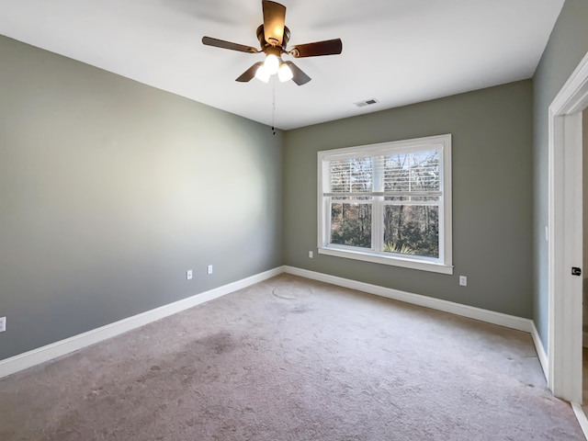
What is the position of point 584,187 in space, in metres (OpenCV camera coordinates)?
(2.82, -0.32, 2.56)

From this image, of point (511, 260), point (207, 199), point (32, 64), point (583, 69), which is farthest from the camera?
point (207, 199)

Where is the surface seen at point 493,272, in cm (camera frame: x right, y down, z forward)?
(223, 58, 295)

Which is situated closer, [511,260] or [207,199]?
[511,260]

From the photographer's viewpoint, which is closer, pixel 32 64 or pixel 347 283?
pixel 32 64

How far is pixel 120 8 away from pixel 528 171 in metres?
3.81

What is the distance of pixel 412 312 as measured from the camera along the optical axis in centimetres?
322

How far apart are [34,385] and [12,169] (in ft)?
5.47

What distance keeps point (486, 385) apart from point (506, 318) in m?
1.26

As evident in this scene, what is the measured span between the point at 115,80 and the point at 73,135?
72cm

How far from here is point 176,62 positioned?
8.00 feet

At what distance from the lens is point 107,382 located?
2.00 meters

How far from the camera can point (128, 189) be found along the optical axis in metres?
2.79

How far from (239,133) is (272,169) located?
88 cm

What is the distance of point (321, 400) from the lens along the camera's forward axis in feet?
5.97

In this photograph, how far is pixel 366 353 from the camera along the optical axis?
94.1 inches

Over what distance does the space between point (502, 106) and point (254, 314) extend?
3.61 m

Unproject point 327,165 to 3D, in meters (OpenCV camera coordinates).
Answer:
(0.56, -0.91, 4.41)

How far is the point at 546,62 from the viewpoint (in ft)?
7.03

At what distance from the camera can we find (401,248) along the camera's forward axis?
3715 millimetres

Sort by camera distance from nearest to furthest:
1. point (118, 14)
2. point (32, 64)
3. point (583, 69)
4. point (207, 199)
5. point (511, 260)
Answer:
point (583, 69) → point (118, 14) → point (32, 64) → point (511, 260) → point (207, 199)

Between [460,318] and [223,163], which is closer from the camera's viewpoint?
[460,318]

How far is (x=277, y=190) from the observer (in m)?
4.76
